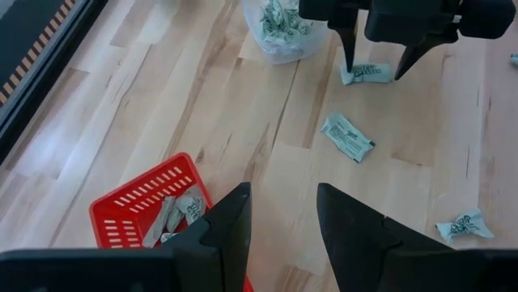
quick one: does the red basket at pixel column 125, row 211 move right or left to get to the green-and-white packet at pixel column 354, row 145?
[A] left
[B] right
B
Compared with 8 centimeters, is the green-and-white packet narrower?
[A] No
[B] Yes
B
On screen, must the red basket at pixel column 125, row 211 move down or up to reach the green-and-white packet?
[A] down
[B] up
B
